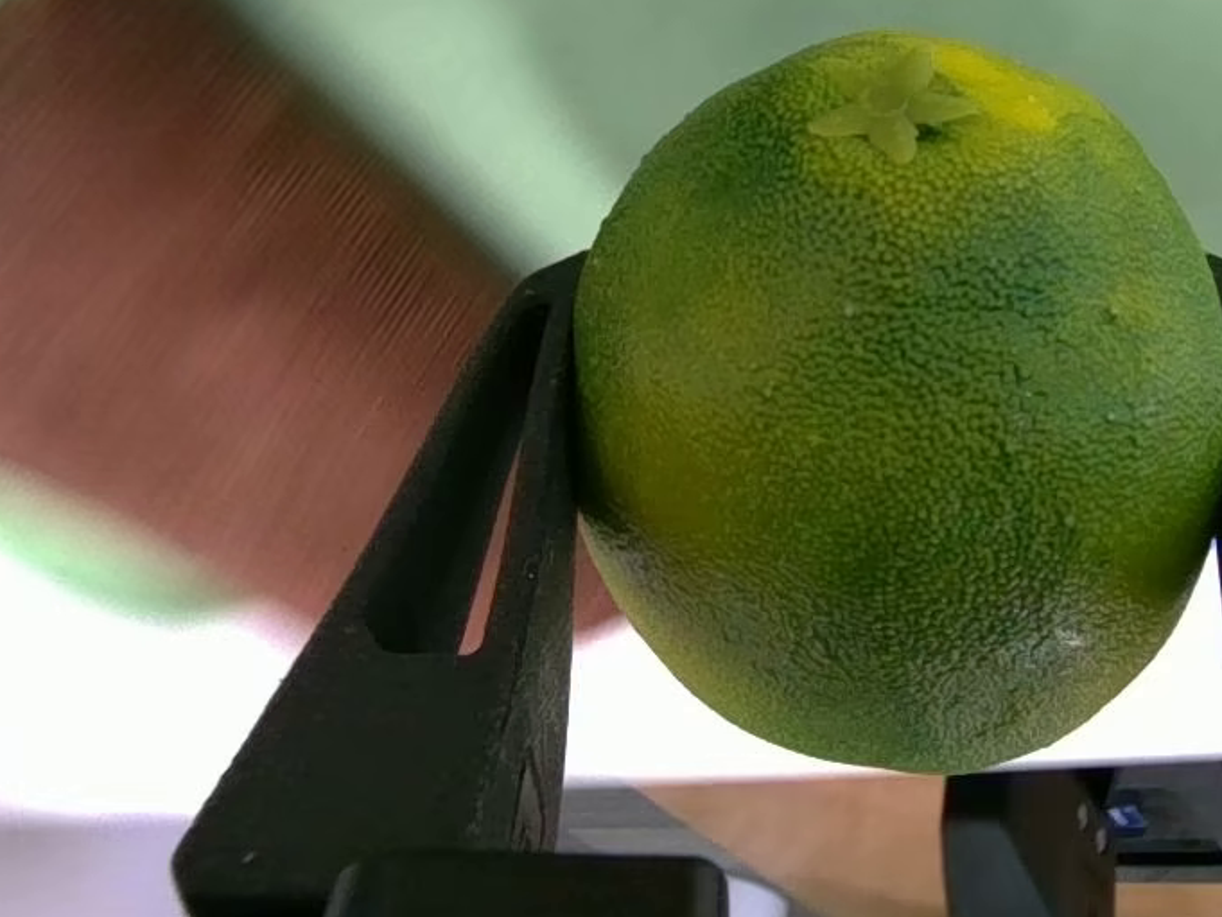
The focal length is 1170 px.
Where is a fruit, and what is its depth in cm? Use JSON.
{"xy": [901, 336], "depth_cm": 9.0}
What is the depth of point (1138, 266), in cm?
9.5
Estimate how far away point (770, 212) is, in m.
0.095
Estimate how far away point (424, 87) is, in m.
0.181
